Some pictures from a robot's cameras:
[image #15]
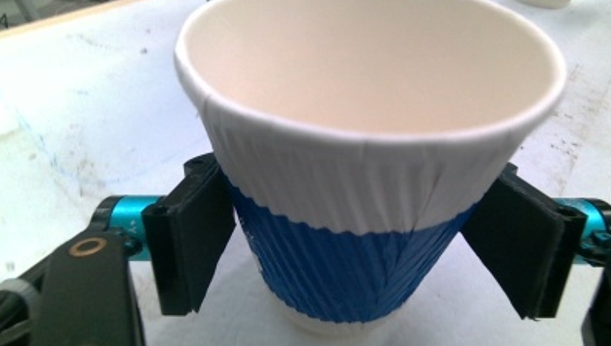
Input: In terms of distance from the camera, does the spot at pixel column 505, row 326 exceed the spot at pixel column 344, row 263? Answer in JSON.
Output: {"estimate": true}
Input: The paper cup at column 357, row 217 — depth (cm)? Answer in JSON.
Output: {"estimate_cm": 6}
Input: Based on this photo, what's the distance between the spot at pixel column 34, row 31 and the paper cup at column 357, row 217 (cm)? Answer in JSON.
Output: {"estimate_cm": 33}
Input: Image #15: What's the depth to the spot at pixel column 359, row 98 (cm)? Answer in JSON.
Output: {"estimate_cm": 10}
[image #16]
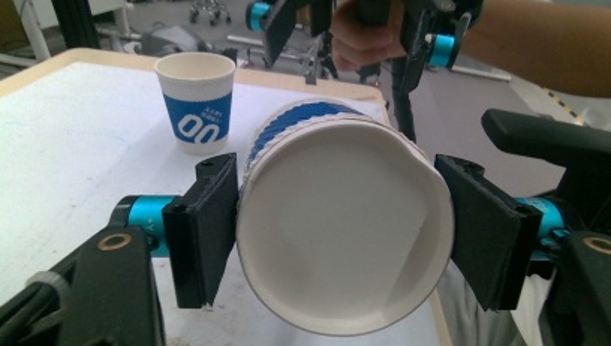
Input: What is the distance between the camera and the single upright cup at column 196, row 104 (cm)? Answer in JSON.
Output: {"estimate_cm": 32}
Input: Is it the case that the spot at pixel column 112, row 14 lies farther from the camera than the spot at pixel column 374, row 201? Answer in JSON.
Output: {"estimate": true}
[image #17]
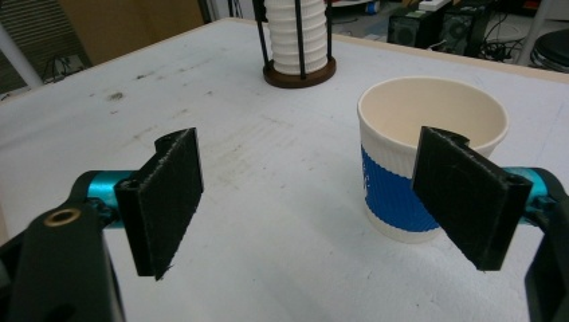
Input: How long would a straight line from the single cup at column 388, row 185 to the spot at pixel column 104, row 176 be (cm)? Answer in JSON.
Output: {"estimate_cm": 14}
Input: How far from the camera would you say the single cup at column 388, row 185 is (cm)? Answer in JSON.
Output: {"estimate_cm": 17}
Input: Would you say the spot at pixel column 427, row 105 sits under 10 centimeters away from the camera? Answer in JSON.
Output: {"estimate": false}
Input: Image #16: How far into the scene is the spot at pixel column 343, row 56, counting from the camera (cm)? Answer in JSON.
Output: {"estimate_cm": 26}
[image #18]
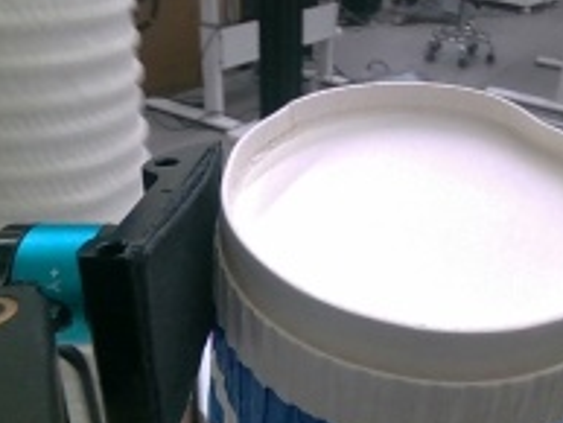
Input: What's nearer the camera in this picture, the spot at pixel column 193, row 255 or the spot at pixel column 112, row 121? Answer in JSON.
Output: {"estimate": "spot at pixel column 193, row 255"}
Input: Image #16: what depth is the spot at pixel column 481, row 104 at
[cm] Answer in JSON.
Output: {"estimate_cm": 222}
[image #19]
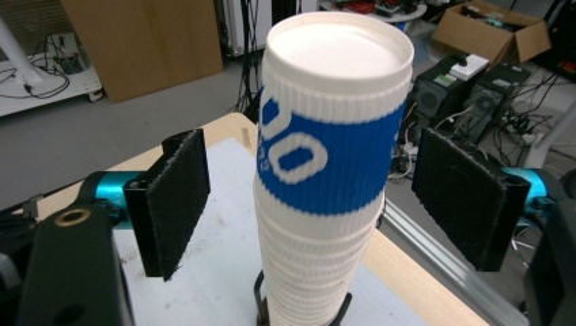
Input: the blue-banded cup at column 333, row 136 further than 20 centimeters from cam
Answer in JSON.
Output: {"estimate": false}
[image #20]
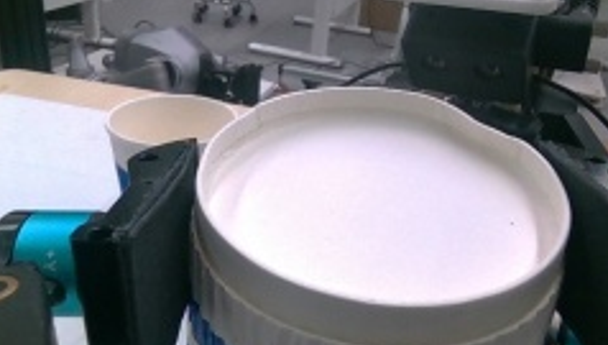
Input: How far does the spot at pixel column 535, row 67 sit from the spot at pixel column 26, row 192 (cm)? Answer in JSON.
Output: {"estimate_cm": 37}
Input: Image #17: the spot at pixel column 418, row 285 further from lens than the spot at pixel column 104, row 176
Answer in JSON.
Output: {"estimate": true}
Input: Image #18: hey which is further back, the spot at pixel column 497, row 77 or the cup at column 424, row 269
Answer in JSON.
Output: {"estimate": "spot at pixel column 497, row 77"}
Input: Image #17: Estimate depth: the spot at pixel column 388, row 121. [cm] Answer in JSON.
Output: {"estimate_cm": 20}
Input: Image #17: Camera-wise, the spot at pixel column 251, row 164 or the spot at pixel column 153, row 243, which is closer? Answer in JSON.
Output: {"estimate": "spot at pixel column 153, row 243"}
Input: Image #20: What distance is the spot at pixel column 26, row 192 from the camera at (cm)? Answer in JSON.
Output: {"estimate_cm": 42}
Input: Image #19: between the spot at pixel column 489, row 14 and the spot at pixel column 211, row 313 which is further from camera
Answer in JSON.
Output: {"estimate": "spot at pixel column 489, row 14"}
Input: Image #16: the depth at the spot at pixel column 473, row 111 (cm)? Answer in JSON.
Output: {"estimate_cm": 209}
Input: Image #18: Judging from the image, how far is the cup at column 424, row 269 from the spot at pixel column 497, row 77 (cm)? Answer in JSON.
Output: {"estimate_cm": 321}
